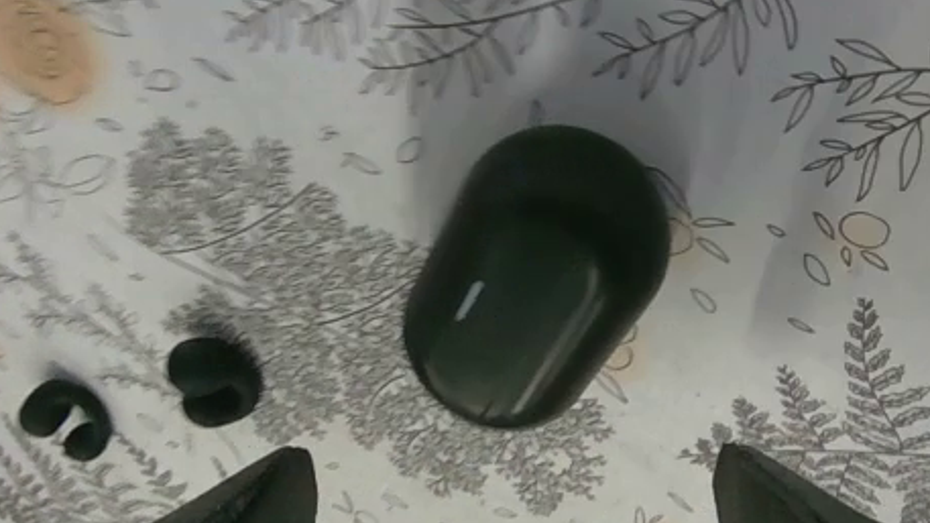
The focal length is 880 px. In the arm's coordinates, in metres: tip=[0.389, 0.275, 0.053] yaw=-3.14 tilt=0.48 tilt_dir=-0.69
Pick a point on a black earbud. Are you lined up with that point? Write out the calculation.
Black earbud: pixel (64, 403)
Where the gripper would land: (554, 401)
Error right in the picture ~ -0.161 m
Error up in the picture ~ -0.056 m
Picture right, in the arm's axes = (cos(yaw), sin(yaw)) = (cos(-3.14), sin(-3.14)) = (-1.000, -0.002)
Picture up, in the arm's axes = (-sin(yaw), cos(yaw)) = (0.002, -1.000)
Move = error right * picture right + error up * picture up = -0.161 * (-1.000, -0.002) + (-0.056) * (0.002, -1.000) = (0.161, 0.056) m
Goal = tip + move = (0.389, 0.275) + (0.161, 0.056) = (0.550, 0.331) m
Length of the move = sqrt(0.161**2 + 0.056**2) = 0.170 m
Lined up (within 0.02 m)? 0.170 >= 0.02, so no
